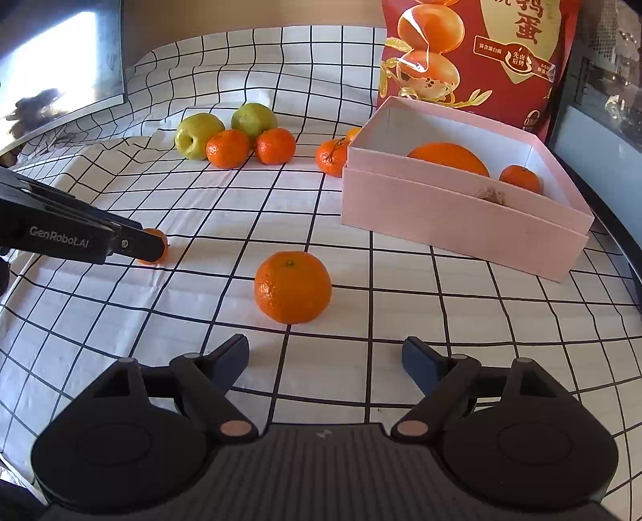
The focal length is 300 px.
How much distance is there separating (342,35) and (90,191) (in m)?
0.42

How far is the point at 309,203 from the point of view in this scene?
0.862 feet

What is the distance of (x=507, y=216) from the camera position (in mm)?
180

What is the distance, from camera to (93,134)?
0.42m

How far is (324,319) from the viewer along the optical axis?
17.7 cm

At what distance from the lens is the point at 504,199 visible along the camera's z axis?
17.4 centimetres

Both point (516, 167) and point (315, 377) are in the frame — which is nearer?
point (315, 377)

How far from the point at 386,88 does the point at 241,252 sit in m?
0.31

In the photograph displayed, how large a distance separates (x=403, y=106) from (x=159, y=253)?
0.32 metres

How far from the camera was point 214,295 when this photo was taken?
0.19 meters

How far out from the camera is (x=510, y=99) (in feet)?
0.91

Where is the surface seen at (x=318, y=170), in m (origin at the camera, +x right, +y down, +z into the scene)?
(-0.005, -0.105, 0.309)

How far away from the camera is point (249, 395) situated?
142 mm

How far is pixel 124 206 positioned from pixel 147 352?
0.664 ft

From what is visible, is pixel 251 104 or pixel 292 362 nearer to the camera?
pixel 292 362

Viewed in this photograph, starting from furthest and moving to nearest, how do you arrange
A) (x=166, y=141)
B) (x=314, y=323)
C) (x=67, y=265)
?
(x=166, y=141)
(x=67, y=265)
(x=314, y=323)

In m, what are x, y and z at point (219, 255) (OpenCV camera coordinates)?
(-0.078, -0.011, 0.215)
